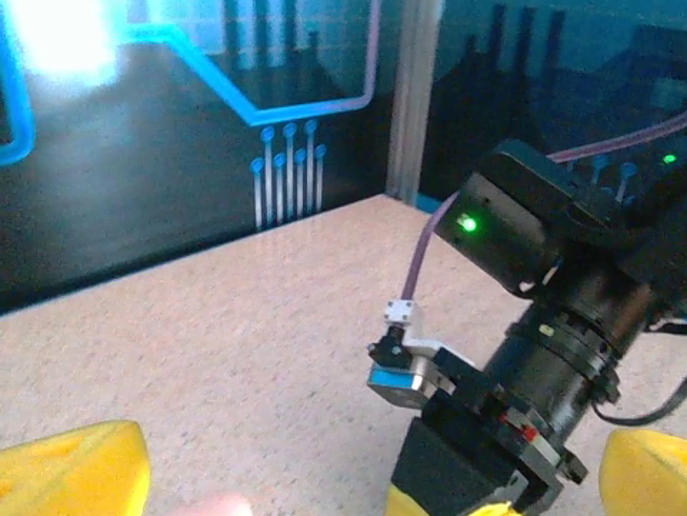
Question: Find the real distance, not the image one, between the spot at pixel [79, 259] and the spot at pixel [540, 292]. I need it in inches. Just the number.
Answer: 20.2

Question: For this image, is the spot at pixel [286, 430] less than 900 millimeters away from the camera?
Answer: yes

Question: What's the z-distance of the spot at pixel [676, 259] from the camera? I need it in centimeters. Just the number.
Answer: 24.2

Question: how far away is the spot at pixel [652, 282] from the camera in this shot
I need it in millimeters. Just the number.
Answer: 255

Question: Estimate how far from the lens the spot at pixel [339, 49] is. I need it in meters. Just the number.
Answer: 0.764

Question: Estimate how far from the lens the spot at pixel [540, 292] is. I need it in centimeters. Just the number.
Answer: 30.7

